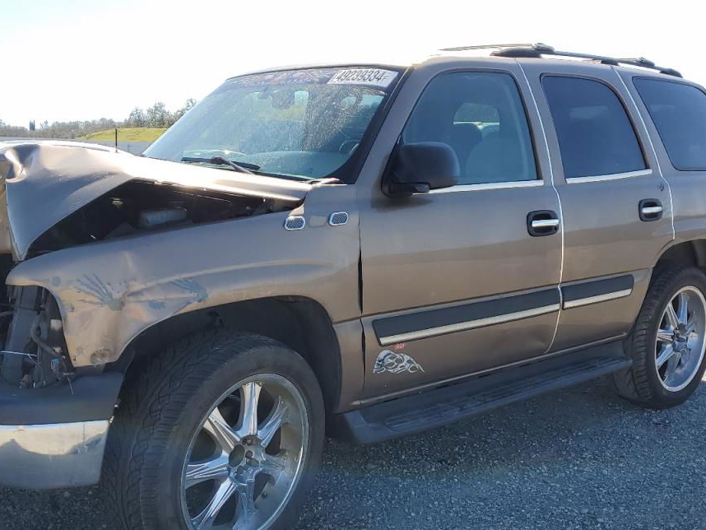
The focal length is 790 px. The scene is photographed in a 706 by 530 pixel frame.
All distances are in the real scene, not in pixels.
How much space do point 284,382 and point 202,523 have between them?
0.61 metres

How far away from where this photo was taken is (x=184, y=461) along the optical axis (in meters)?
2.72

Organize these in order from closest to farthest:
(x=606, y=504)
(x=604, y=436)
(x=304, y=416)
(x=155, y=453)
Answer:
(x=155, y=453)
(x=304, y=416)
(x=606, y=504)
(x=604, y=436)

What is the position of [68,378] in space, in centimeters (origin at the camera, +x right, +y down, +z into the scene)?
(-93, 37, 255)

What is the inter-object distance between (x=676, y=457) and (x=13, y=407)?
11.4 ft

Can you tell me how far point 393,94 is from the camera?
11.6 ft

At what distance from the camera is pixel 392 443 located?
4.35 m

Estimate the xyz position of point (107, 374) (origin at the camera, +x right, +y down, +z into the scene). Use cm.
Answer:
(-81, 36, 259)

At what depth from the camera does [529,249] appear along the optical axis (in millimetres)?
3883

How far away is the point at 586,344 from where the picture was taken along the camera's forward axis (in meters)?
4.51

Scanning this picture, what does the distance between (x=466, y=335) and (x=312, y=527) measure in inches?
43.9

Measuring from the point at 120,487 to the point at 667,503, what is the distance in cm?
257

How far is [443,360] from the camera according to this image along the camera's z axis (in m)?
3.65

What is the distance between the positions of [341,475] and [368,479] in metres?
0.14

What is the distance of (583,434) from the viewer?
15.2 ft

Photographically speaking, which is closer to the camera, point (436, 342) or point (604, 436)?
point (436, 342)

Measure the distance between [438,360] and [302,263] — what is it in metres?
0.94

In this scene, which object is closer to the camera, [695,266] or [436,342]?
[436,342]

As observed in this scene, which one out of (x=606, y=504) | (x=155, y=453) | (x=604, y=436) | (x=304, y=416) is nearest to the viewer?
(x=155, y=453)

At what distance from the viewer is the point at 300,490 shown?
317 centimetres

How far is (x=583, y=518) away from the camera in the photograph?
140 inches

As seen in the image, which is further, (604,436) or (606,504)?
(604,436)

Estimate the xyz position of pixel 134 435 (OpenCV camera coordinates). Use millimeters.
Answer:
(-749, 585, 2669)
